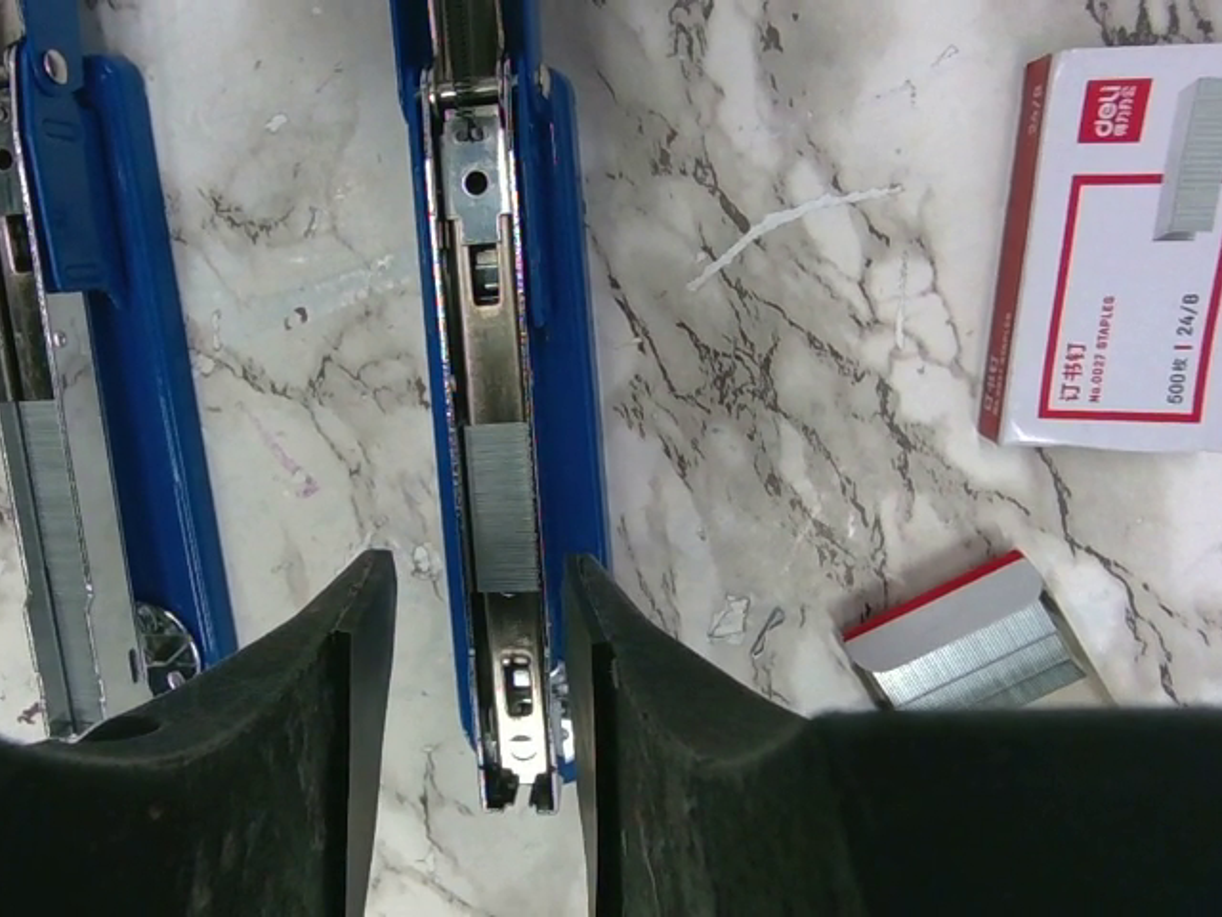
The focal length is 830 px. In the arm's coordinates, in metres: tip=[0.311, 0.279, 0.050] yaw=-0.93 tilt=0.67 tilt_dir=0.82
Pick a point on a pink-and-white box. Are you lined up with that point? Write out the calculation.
Pink-and-white box: at (1158, 125)
Where the gripper would land, going straight down: (491, 552)
Error right in the picture ~ 0.113 m
Error up in the picture ~ 0.076 m
Picture right, in the arm's axes = (cos(yaw), sin(yaw)) = (cos(-0.93), sin(-0.93)) = (0.598, -0.802)
Picture up, in the arm's axes = (-sin(yaw), cos(yaw)) = (0.802, 0.598)
Move = error right * picture right + error up * picture up = 0.113 * (0.598, -0.802) + 0.076 * (0.802, 0.598) = (0.129, -0.045) m
New position = tip + move = (0.311, 0.279) + (0.129, -0.045) = (0.440, 0.234) m
Distance to move = sqrt(0.129**2 + (-0.045)**2) = 0.137 m
Lined up (within 0.02 m)? 0.137 >= 0.02, so no
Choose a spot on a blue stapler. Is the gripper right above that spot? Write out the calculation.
Blue stapler: at (44, 125)
Where the gripper would land, going straight down: (491, 552)
Error right in the picture ~ -0.084 m
Error up in the picture ~ 0.081 m
Picture right, in the arm's axes = (cos(yaw), sin(yaw)) = (cos(-0.93), sin(-0.93)) = (0.598, -0.802)
Picture up, in the arm's axes = (-sin(yaw), cos(yaw)) = (0.802, 0.598)
Move = error right * picture right + error up * picture up = -0.084 * (0.598, -0.802) + 0.081 * (0.802, 0.598) = (0.015, 0.116) m
New position = tip + move = (0.311, 0.279) + (0.015, 0.116) = (0.326, 0.395) m
Distance to move = sqrt(0.015**2 + 0.116**2) = 0.117 m
Lined up (within 0.02 m)? 0.117 >= 0.02, so no
